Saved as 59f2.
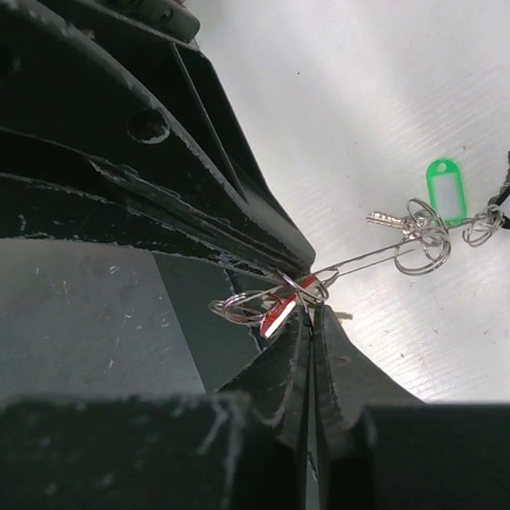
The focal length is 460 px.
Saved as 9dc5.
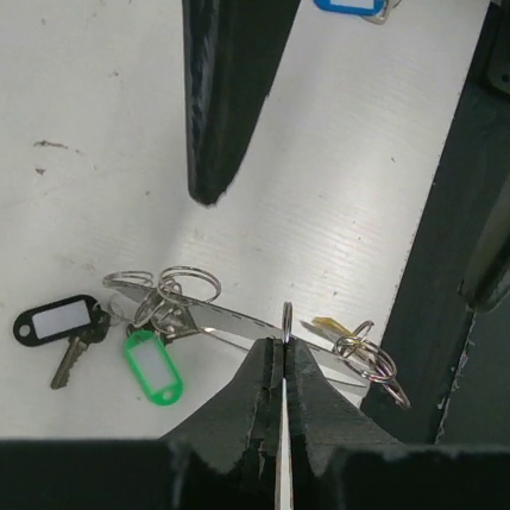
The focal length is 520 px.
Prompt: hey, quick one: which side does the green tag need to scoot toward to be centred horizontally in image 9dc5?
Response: right

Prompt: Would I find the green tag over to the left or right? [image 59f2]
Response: right

